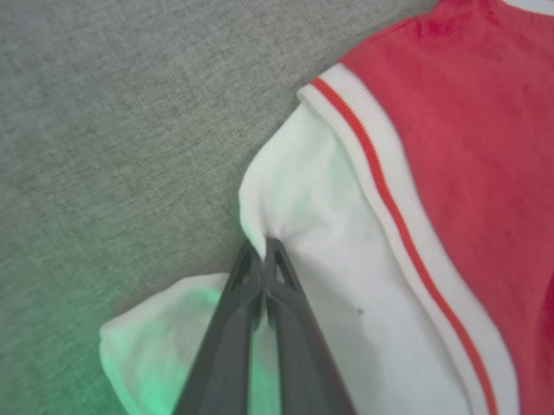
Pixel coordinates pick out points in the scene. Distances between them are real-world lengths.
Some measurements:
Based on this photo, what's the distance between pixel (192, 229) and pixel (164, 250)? 1.1 centimetres
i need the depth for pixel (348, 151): 10.3 centimetres
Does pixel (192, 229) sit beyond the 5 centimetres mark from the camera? yes
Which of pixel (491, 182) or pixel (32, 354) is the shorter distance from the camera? pixel (32, 354)
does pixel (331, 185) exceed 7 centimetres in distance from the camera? yes
